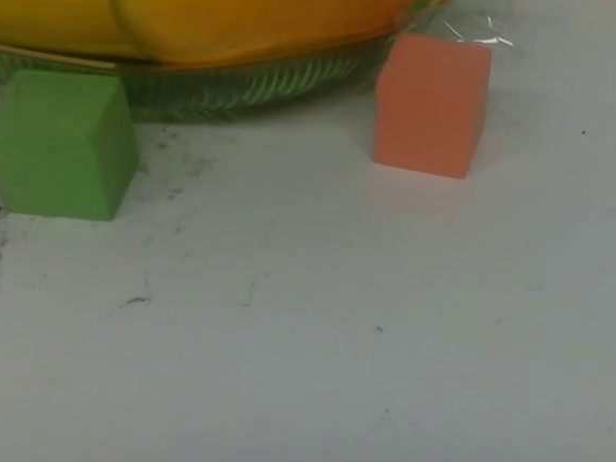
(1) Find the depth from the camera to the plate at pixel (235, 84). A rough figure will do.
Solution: 356 mm
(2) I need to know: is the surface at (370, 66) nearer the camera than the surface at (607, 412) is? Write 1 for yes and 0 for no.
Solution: 0
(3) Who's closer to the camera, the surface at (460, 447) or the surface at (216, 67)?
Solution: the surface at (460, 447)
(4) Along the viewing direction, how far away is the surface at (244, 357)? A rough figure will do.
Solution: 286 mm
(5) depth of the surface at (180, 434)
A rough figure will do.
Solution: 265 mm
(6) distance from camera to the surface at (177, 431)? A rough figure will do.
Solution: 266 mm
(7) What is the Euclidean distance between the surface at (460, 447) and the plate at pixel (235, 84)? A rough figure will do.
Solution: 162 mm
